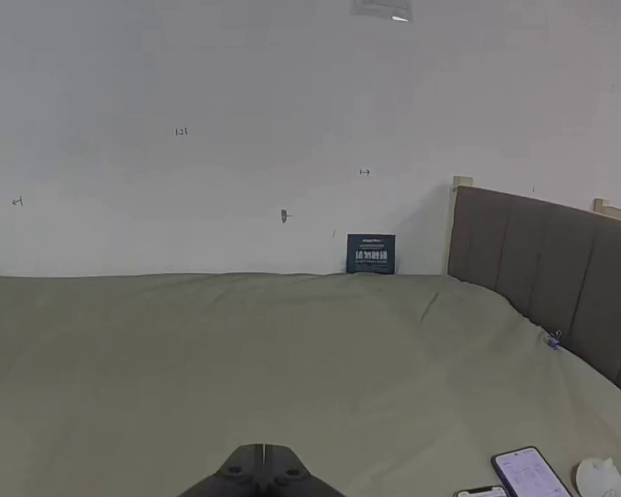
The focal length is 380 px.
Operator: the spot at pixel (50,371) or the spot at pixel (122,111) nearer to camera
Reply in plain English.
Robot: The spot at pixel (50,371) is in front.
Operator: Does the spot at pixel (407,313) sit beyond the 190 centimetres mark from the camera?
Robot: No.
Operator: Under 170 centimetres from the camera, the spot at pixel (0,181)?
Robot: Yes.
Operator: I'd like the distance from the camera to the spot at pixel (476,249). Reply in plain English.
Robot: 109.3 centimetres.
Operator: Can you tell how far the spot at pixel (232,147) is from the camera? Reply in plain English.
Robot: About 118.5 centimetres.
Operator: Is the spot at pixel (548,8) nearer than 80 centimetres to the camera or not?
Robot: No.
